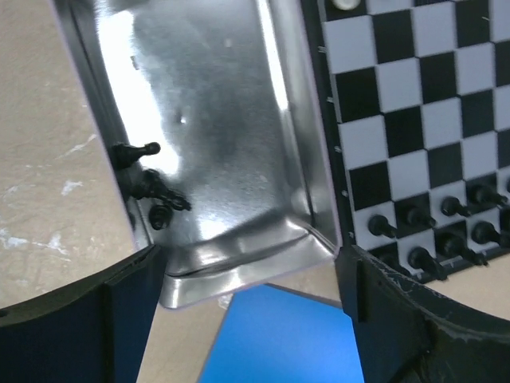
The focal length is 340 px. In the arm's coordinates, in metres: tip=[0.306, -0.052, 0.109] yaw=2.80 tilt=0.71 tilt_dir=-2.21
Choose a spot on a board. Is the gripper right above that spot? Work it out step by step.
Board: pixel (461, 83)
Going straight down, the gripper lands at: (228, 210)
Gap right in the image ≈ 0.167 m
Gap up in the image ≈ 0.090 m
Image right, in the arm's axes = (cos(yaw), sin(yaw)) = (cos(2.80), sin(2.80)) = (-0.942, 0.335)
Image up, in the arm's axes = (-sin(yaw), cos(yaw)) = (-0.335, -0.942)
Move = gap right × image right + gap up × image up = 0.167 × (-0.942, 0.335) + 0.090 × (-0.335, -0.942) = (-0.187, -0.029) m
New position = tip + move = (0.306, -0.052) + (-0.187, -0.029) = (0.119, -0.081) m
Length of the move = √((-0.187)² + (-0.029)²) = 0.189 m
Lined up (within 0.02 m)? 0.189 ≥ 0.02, so no
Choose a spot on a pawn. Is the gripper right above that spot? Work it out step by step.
Pawn: pixel (419, 259)
Going straight down, the gripper lands at: (228, 210)
Gap right in the image ≈ 0.144 m
Gap up in the image ≈ -0.041 m
Image right, in the arm's axes = (cos(yaw), sin(yaw)) = (cos(2.80), sin(2.80)) = (-0.942, 0.335)
Image up, in the arm's axes = (-sin(yaw), cos(yaw)) = (-0.335, -0.942)
Move = gap right × image right + gap up × image up = 0.144 × (-0.942, 0.335) + (-0.041) × (-0.335, -0.942) = (-0.122, 0.087) m
New position = tip + move = (0.306, -0.052) + (-0.122, 0.087) = (0.184, 0.035) m
Length of the move = √((-0.122)² + 0.087²) = 0.150 m
Lined up (within 0.02 m)? 0.150 ≥ 0.02, so no
